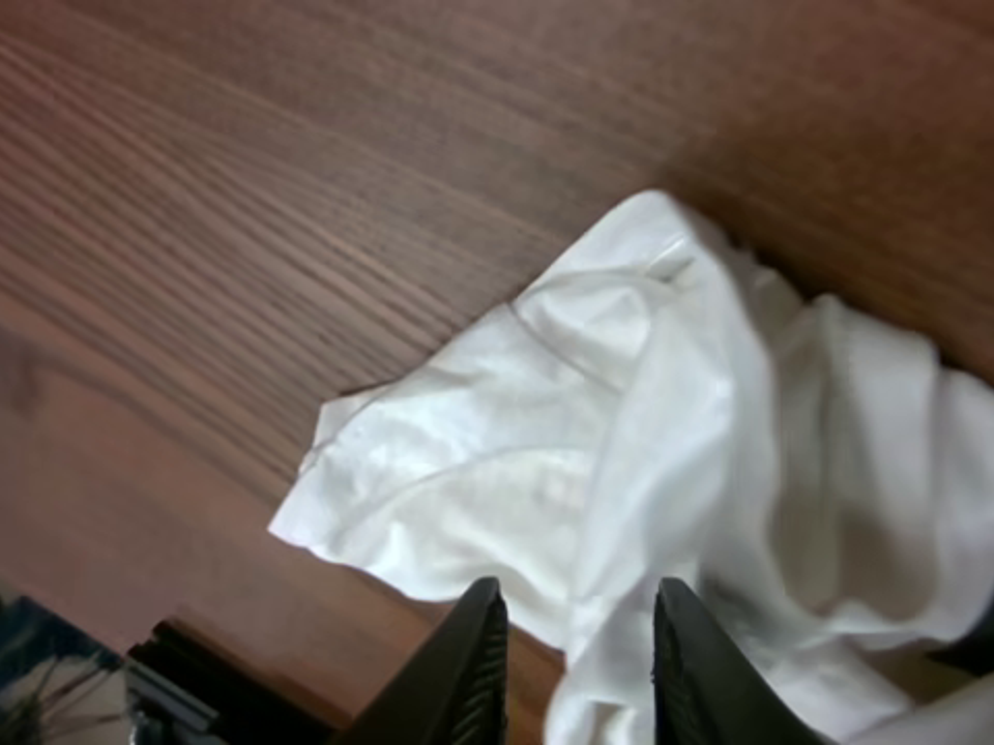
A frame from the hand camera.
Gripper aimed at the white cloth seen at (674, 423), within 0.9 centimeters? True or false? False
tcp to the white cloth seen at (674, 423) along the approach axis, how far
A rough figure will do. 4 centimeters
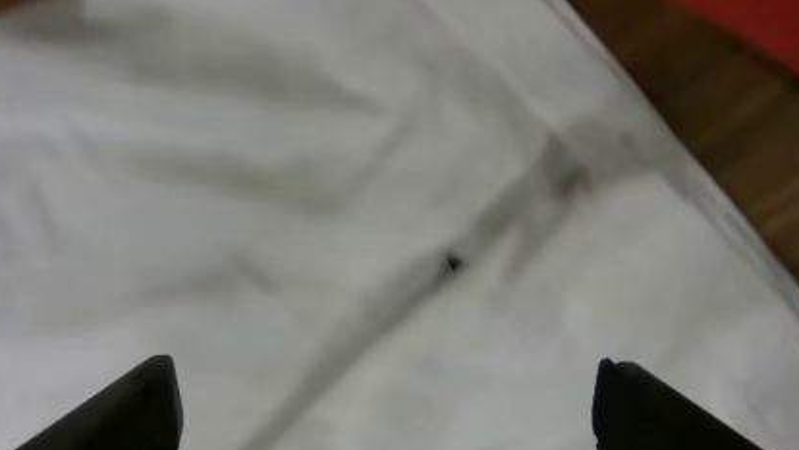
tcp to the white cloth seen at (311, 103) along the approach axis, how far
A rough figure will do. 13 centimeters
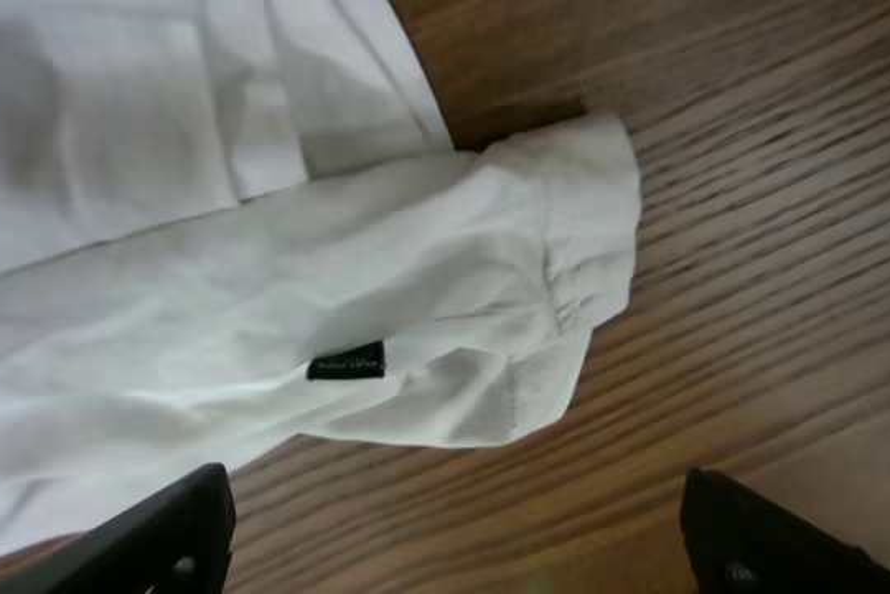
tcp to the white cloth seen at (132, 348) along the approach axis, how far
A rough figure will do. 2 centimeters
